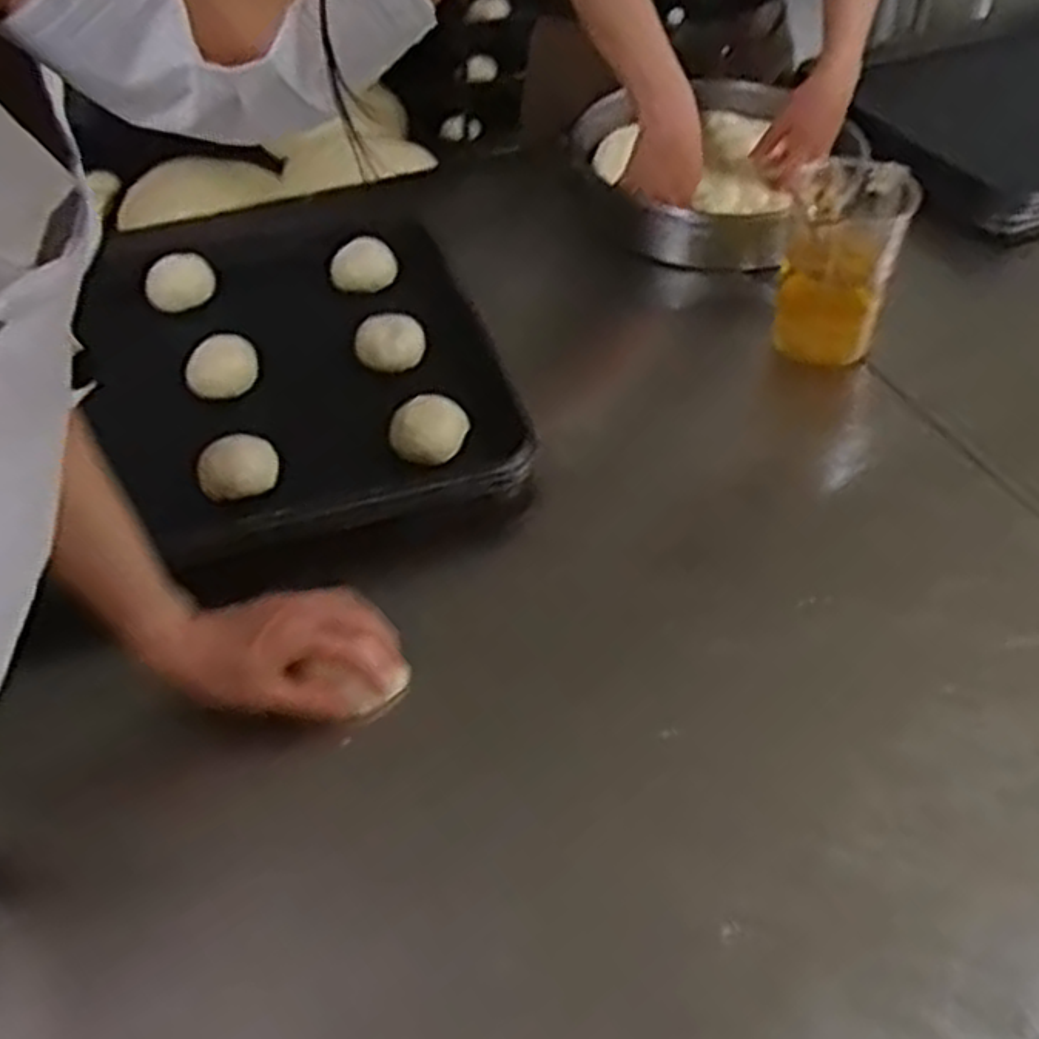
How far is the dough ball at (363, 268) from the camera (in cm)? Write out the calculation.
Opposite edges: (329, 265), (398, 265)
Physical size ≈ 6.6 cm
Size in the image = 398 - 329 = 69 px
Focal length ≈ 1060 px
Depth = focal length × physical size / size in the image = 1060 × 6.6 / 69 = 101.4 cm
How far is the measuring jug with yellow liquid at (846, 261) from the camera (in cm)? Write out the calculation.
Opposite edges: (868, 159), (821, 367)
Physical size ≈ 19.3 cm
Size in the image = √((868 - 821)² + (367 - 159)²) = 213 px
Depth = focal length × physical size / size in the image = 1060 × 19.3 / 213 = 96.0 cm
